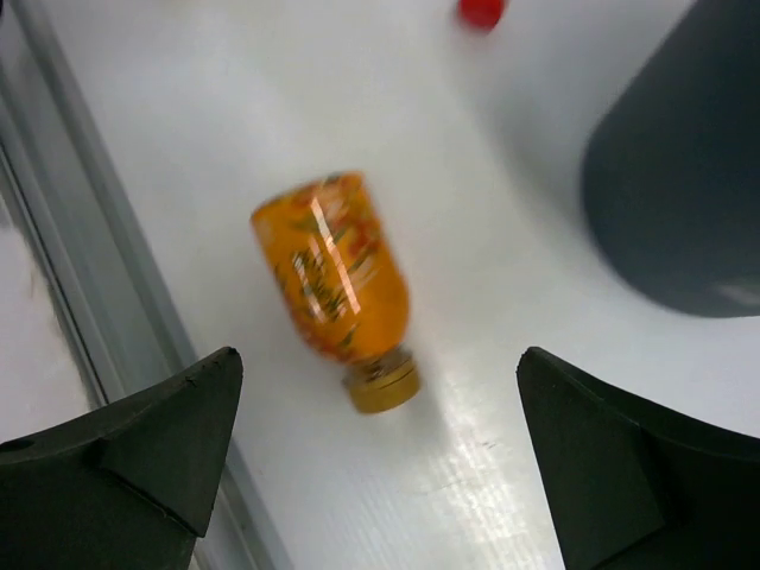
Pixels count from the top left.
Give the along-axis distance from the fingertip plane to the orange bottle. Roughly 2.4 inches
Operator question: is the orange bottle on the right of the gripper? No
